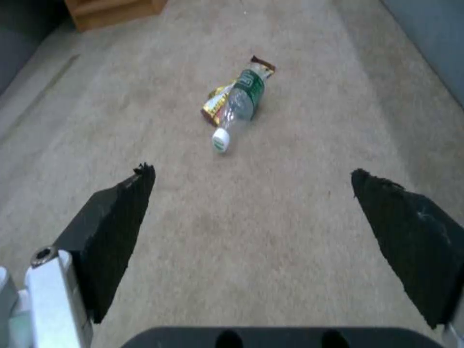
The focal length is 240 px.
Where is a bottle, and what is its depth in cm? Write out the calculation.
Location: (239, 110)
Edges: (227, 101), (254, 114)
Size in the image = √((254 − 227)² + (114 − 101)²) = 30 px
True size ≈ 5.9 cm
Distance = focal length × true size ÷ size in the image = 240 × 5.9 ÷ 30 = 47.2 cm
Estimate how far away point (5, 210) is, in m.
0.498
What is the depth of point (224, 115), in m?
0.463
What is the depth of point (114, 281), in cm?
8.3
